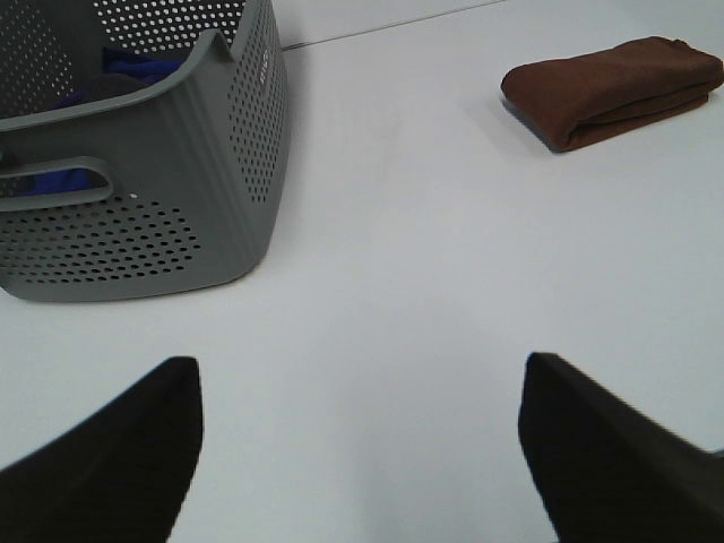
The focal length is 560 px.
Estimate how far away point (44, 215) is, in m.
0.377
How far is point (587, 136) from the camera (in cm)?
52.2
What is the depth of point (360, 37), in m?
0.694
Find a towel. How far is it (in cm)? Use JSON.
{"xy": [582, 101], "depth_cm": 48.6}
